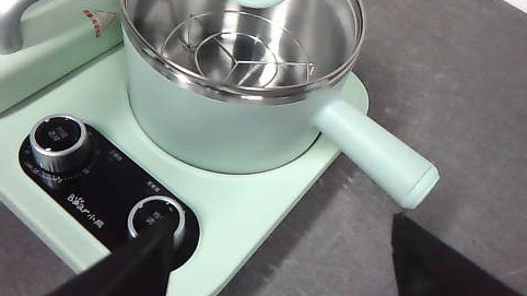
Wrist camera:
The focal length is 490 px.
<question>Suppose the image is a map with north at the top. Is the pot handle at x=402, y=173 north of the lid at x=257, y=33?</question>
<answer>no</answer>
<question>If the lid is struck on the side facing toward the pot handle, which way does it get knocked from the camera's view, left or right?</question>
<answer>left</answer>
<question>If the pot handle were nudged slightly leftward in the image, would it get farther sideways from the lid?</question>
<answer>no</answer>
